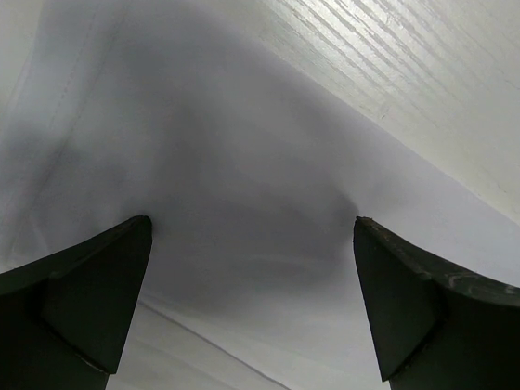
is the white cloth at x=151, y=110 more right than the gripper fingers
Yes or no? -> no
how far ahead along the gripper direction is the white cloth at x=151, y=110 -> Along the gripper's pointing direction, the white cloth at x=151, y=110 lies ahead of the fingertips by 2.2cm.
